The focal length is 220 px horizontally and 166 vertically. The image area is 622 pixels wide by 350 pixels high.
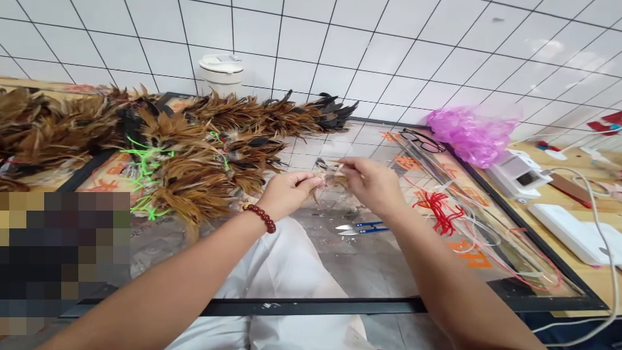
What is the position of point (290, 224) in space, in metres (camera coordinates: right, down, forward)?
(-0.044, 0.139, 0.487)

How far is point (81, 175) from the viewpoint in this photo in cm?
34.1

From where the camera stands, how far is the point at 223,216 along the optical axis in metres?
0.34

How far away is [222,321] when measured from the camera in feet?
1.25

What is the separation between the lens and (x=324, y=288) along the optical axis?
39.9 centimetres

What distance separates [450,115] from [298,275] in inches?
27.44

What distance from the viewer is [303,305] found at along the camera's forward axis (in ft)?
0.89

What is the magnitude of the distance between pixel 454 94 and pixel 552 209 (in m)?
0.43

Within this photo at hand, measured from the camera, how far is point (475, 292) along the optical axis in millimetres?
266

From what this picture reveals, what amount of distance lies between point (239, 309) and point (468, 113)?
0.81 metres

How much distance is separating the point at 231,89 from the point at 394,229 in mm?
480

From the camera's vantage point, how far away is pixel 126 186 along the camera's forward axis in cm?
34.6

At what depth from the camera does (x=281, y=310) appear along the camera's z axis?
267 millimetres

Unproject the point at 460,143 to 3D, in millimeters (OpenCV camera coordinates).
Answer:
(388, -112, 605)

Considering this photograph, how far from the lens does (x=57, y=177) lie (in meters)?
0.34

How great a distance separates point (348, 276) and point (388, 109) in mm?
1012

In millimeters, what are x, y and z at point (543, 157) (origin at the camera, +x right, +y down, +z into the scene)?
(788, -81, 807)
